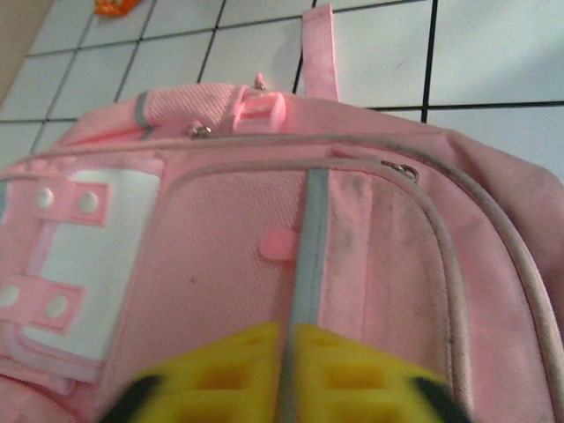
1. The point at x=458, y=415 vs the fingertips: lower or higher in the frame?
lower
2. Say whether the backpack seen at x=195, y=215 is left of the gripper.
yes
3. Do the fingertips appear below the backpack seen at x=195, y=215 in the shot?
yes
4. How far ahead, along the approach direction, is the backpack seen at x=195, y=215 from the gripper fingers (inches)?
approx. 3.3 in
